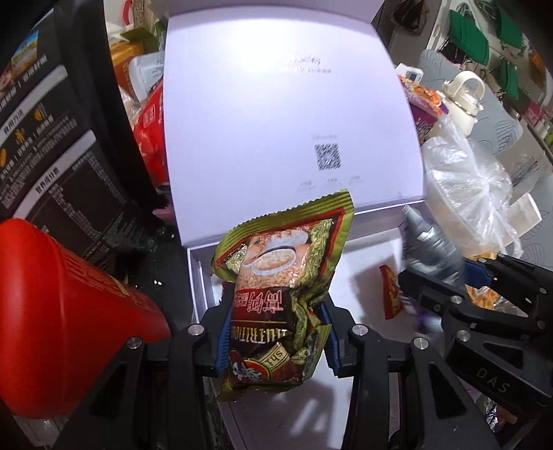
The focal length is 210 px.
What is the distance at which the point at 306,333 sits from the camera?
0.070 meters

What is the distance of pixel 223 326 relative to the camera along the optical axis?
3.09 inches

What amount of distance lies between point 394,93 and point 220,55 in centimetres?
16.2

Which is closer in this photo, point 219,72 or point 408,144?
point 219,72

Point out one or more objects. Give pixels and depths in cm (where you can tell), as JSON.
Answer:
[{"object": "red-lidded jar", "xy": [69, 329]}, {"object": "black pouch", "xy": [52, 145]}, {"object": "open lilac box", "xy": [287, 117], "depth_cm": 13.5}]

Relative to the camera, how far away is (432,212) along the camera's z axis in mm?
164

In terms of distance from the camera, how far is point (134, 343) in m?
0.063

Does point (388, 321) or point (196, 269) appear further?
point (388, 321)

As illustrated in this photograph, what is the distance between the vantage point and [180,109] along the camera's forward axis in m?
0.119

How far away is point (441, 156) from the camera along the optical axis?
0.503 feet

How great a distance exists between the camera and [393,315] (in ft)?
0.564

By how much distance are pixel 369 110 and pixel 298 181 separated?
95mm

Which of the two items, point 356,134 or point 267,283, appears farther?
point 356,134

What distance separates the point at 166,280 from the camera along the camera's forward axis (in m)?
0.180

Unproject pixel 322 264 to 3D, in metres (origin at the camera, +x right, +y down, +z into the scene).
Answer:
(0.017, 0.011, 0.076)

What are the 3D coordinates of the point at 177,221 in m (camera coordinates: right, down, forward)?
(-0.065, -0.009, 0.130)

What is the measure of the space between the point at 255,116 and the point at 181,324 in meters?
0.178

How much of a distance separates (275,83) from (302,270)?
0.137 metres
